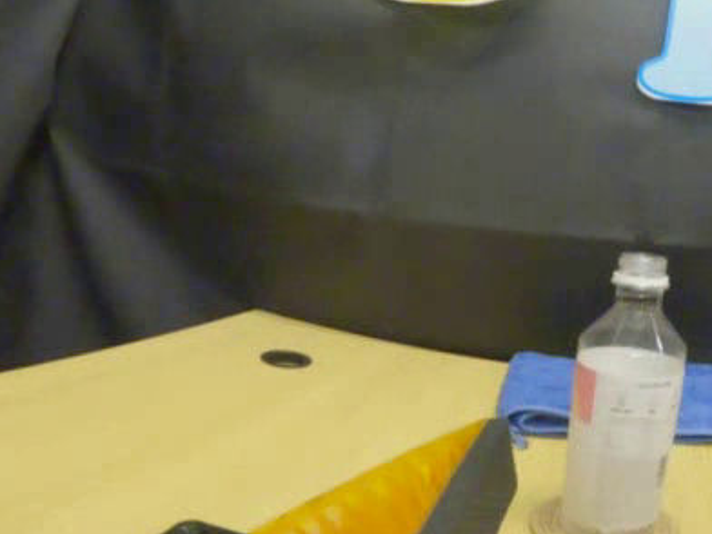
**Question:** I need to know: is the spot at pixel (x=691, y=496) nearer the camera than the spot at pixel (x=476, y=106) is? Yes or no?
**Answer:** yes

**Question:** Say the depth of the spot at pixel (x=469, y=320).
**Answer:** 0.700 m

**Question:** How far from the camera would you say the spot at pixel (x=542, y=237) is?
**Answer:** 0.647 m

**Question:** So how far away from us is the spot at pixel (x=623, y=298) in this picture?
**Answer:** 0.288 m

